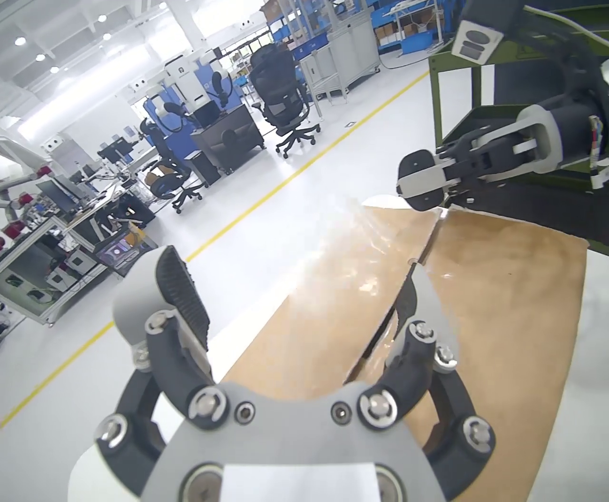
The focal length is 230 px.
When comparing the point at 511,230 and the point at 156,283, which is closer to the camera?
the point at 156,283

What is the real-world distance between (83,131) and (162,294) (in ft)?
20.734

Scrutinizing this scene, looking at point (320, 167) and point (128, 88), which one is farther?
point (128, 88)

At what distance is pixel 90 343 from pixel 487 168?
2.726 metres

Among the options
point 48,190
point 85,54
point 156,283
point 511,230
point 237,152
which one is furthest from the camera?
point 85,54

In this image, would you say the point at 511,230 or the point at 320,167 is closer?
the point at 511,230

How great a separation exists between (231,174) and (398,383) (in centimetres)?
372.7

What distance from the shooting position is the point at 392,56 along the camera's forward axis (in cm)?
442.0

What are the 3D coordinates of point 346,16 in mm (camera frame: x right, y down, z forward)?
(848, -3991, 3564)

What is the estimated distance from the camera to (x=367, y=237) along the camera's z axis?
0.296 metres

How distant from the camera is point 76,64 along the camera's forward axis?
395.2cm

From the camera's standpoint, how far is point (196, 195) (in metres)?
3.210

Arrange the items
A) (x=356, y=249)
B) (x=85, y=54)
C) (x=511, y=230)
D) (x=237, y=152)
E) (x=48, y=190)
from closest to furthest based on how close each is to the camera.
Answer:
1. (x=511, y=230)
2. (x=356, y=249)
3. (x=48, y=190)
4. (x=237, y=152)
5. (x=85, y=54)

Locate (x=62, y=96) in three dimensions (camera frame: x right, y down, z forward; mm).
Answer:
(-4623, -3090, 3995)

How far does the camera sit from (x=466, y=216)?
0.798 ft

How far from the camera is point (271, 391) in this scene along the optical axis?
217 mm

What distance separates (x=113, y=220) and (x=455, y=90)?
4.341m

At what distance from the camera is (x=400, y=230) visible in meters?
0.279

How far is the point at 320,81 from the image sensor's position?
368.1 centimetres

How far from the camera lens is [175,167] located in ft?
10.370

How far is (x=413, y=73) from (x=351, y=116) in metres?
1.370

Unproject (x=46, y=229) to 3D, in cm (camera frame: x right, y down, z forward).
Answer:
(-265.9, -25.0, 223.7)

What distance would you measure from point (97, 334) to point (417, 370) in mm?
2676
